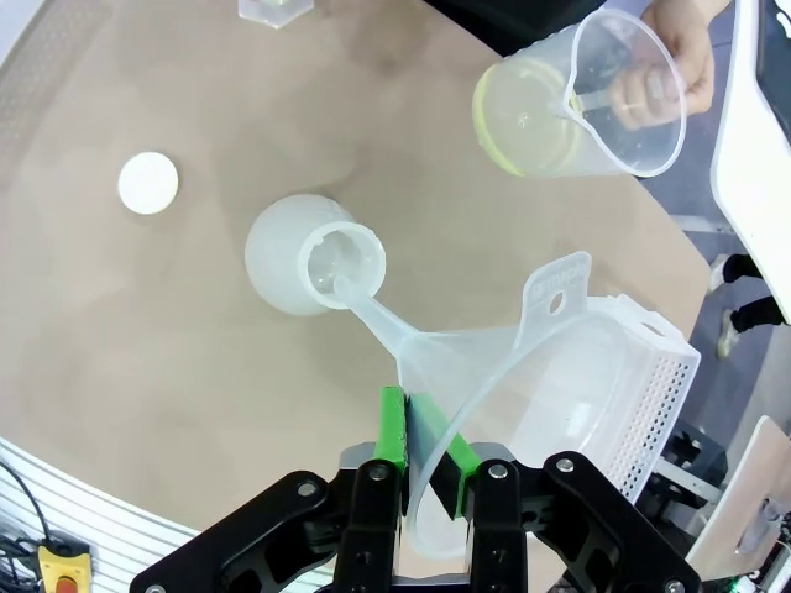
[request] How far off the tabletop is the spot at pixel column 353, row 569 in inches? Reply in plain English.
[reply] It's 13.2 in up.
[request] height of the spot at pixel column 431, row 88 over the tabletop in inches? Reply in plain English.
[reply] It's 0.0 in up.
